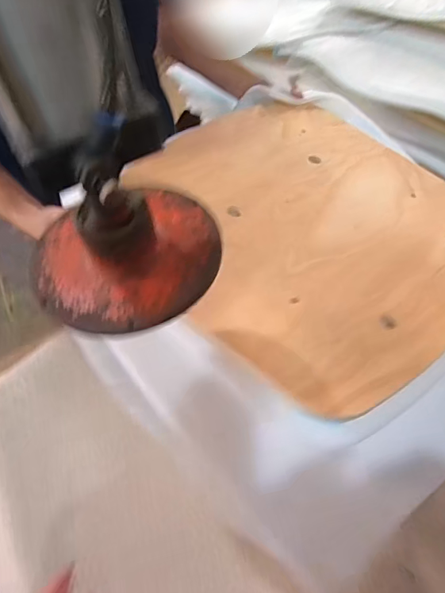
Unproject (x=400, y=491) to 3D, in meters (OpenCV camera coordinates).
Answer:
(0.178, 0.194, 0.467)

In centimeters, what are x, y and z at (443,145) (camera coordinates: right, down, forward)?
(44.5, -30.6, 91.6)

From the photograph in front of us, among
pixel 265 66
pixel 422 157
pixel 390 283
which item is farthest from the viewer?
pixel 265 66

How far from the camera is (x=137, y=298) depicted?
1.041 ft

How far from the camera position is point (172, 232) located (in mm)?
351

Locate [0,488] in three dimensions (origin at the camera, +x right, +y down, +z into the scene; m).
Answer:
(-0.308, 0.265, 0.642)

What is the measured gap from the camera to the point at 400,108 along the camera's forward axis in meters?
0.948

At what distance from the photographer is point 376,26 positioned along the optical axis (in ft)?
3.925

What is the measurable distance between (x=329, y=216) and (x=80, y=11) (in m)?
0.432

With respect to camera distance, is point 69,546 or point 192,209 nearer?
point 192,209

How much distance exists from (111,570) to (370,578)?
311 millimetres

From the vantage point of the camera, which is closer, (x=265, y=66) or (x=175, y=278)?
(x=175, y=278)

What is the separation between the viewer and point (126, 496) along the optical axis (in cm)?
63.8

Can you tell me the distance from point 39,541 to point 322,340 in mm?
453

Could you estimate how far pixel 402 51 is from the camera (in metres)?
1.077

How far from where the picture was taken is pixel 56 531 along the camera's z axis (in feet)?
1.994

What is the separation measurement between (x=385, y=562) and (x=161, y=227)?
47.9 centimetres

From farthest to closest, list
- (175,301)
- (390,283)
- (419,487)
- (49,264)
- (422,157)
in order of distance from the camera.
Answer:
(422,157), (390,283), (419,487), (49,264), (175,301)

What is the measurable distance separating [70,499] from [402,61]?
3.669 feet

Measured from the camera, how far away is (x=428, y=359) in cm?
46.4

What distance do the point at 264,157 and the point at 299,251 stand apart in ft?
0.596

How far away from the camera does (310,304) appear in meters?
0.488
